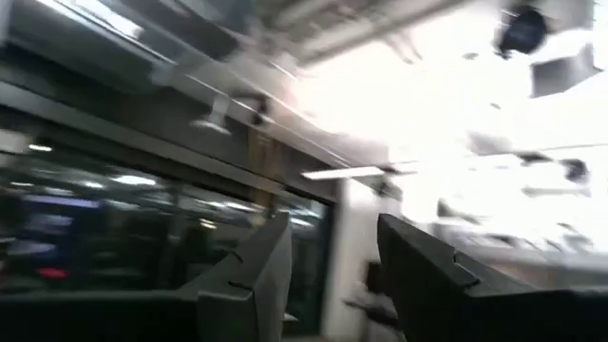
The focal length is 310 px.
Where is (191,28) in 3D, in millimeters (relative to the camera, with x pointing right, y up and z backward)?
(-790, 941, -2034)

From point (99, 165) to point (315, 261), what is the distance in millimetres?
3058

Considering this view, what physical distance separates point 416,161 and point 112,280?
3.705 m

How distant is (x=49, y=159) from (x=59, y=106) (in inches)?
19.88

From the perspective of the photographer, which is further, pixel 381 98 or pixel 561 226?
pixel 561 226

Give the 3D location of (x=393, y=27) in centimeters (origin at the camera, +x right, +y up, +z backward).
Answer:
(55.0, 94.5, -201.9)

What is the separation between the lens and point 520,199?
3837 millimetres

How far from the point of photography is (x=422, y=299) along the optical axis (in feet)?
0.240

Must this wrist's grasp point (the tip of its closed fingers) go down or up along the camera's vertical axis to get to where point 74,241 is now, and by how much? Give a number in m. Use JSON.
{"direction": "down", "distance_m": 0.241}

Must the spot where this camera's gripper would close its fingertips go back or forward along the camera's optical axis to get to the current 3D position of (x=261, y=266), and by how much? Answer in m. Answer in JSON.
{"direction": "back", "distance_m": 0.042}

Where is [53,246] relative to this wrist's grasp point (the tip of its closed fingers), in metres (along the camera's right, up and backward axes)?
(-0.959, -0.262, -1.017)

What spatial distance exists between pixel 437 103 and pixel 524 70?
2.327 feet

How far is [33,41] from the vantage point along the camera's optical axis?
2.582 metres

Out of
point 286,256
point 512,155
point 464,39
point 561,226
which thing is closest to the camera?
point 286,256

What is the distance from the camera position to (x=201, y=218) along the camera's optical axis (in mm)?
3766

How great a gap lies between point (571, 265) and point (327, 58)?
368.9cm

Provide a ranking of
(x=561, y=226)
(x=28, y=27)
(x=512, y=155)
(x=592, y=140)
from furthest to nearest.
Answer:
(x=561, y=226), (x=512, y=155), (x=592, y=140), (x=28, y=27)

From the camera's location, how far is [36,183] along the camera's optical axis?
9.277 ft

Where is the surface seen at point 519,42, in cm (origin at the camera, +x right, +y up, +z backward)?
(121.0, 74.3, -176.7)

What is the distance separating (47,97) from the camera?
9.146ft

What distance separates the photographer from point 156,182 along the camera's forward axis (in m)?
3.461

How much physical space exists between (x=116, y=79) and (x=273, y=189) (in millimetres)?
2221

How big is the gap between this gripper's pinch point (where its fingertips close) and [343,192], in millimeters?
4764

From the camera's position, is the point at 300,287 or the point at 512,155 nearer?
the point at 512,155

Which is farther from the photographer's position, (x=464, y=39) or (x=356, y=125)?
(x=356, y=125)

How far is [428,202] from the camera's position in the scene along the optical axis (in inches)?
172.87

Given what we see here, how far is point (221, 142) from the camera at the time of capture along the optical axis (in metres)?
3.834
